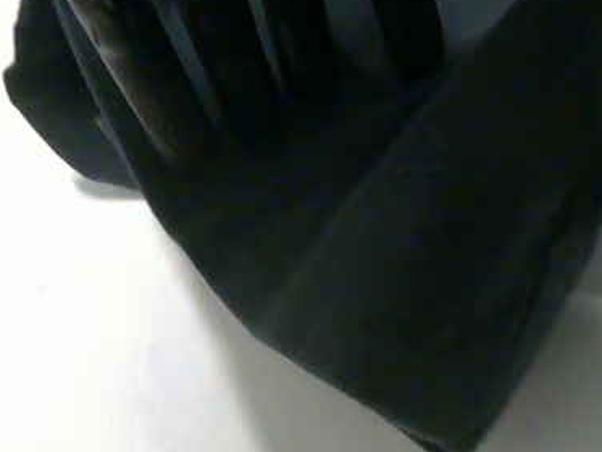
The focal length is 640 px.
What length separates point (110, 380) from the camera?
0.165m

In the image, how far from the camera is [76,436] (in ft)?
0.515

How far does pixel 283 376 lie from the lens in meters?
0.143

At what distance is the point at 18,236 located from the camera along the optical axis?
0.238m

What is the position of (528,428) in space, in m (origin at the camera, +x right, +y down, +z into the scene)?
(0.042, 0.038, 0.113)

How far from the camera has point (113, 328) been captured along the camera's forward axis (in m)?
0.178

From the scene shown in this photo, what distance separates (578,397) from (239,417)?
70 mm

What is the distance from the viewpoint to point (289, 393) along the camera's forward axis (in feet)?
0.458

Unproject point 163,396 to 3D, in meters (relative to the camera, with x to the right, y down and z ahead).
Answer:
(-0.031, 0.039, 0.153)

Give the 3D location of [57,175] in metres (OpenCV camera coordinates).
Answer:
(-0.093, -0.020, 0.259)

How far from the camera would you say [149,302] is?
0.586ft

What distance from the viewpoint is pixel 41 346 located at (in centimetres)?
18.7

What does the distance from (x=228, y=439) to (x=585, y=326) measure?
0.255 ft

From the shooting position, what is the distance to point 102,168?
231 millimetres

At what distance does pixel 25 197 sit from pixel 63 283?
0.070 meters
